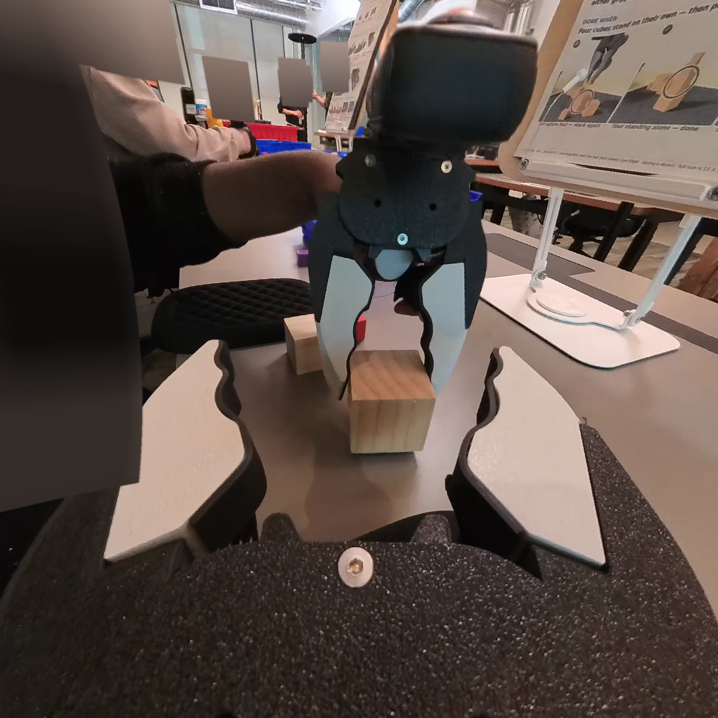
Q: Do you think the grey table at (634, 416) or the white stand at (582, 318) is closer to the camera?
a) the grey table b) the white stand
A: a
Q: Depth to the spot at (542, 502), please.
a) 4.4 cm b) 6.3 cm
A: b
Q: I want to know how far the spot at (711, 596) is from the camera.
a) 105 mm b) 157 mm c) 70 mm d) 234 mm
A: b
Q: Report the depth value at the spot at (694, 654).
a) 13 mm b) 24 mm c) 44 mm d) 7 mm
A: c
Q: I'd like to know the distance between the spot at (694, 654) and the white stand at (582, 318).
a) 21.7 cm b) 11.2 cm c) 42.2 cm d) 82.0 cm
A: c
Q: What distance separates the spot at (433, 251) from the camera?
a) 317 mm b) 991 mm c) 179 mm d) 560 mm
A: c
